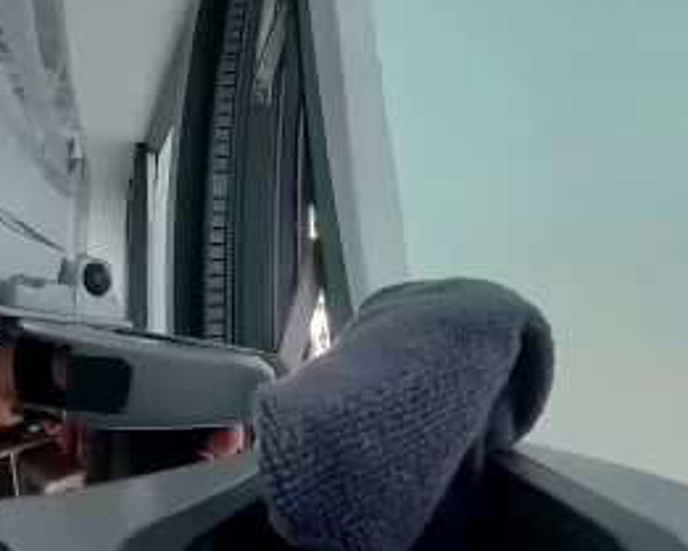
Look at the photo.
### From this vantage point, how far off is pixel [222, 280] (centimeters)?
~39 centimeters

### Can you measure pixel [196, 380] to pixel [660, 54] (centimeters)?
~28 centimeters

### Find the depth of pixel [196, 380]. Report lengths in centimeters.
~14 centimeters

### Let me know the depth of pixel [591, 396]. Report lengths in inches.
~9 inches

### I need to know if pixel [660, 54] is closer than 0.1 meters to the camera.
no

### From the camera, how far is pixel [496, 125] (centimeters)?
~27 centimeters

